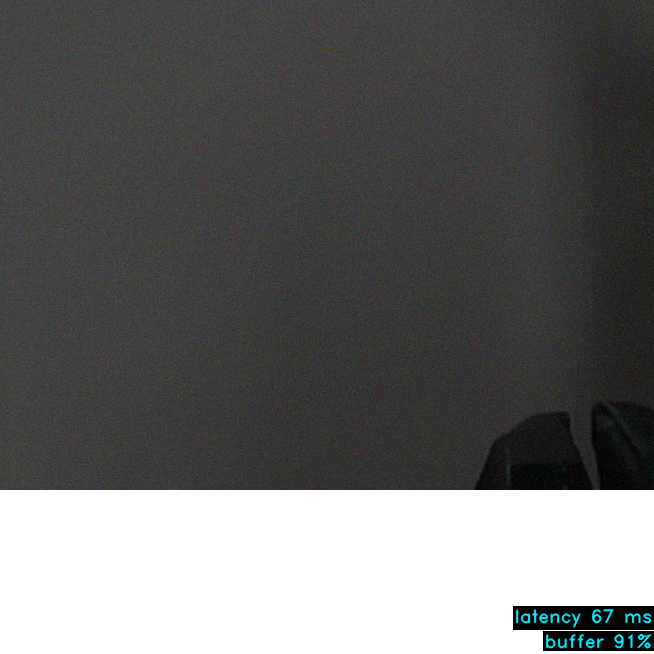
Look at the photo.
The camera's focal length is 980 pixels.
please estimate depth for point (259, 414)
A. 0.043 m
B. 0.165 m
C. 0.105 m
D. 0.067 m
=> B
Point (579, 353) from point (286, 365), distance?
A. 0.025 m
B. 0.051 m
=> B
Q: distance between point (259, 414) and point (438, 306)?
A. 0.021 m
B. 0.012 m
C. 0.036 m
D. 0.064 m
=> C
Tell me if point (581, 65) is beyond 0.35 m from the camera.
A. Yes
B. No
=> B
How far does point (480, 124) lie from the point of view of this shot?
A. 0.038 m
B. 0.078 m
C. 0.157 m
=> C
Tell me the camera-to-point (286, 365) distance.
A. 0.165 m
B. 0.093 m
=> A
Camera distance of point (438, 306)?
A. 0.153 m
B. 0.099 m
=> A
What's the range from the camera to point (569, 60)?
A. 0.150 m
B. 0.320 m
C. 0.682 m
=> A
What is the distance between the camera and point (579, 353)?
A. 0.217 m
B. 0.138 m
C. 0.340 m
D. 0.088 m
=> B
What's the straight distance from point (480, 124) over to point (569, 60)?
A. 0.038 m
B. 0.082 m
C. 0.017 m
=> C
